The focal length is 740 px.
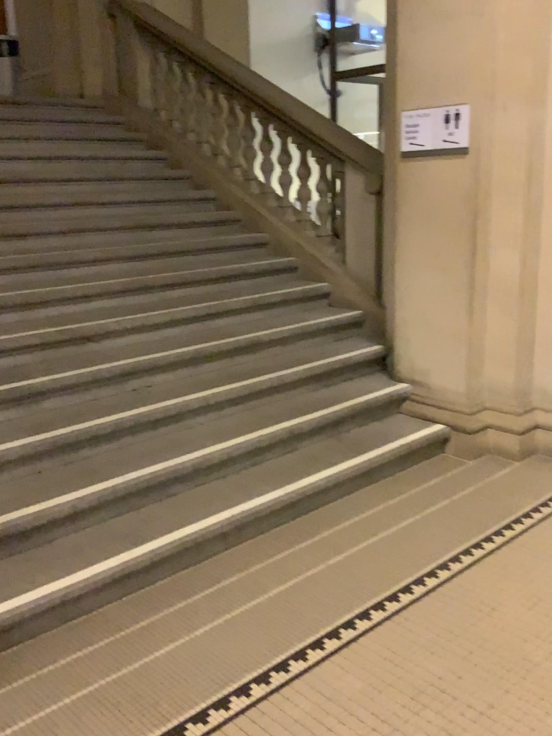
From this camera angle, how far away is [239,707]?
2.15 m

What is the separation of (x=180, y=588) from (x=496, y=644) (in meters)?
1.14

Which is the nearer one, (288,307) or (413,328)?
(413,328)

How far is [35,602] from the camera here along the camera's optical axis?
8.24 ft

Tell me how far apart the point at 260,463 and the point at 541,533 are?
128 centimetres

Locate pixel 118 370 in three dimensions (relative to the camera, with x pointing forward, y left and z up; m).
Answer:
(3.76, 0.80, -0.01)

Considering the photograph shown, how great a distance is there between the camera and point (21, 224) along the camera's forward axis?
4.57m

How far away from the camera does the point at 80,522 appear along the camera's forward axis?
2915 mm

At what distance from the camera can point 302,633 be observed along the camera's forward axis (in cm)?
248

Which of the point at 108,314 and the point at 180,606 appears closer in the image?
the point at 180,606

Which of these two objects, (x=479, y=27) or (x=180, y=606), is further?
(x=479, y=27)

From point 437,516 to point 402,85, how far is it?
225 centimetres

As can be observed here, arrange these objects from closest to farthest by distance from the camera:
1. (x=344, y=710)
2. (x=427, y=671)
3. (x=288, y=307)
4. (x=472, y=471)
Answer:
(x=344, y=710)
(x=427, y=671)
(x=472, y=471)
(x=288, y=307)

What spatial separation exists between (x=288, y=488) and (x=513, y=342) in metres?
1.52

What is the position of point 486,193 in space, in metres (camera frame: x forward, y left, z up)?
(3.77, -1.08, 0.90)

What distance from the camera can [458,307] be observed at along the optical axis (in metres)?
3.94

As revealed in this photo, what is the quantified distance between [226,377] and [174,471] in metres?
0.84

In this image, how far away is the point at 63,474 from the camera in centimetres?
307

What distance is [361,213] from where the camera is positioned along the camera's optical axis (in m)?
4.88

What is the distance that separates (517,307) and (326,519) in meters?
1.56

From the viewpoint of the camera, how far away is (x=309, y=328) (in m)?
4.60

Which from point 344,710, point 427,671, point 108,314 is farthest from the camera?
point 108,314

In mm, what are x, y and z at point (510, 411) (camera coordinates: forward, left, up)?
(3992, -1271, -238)
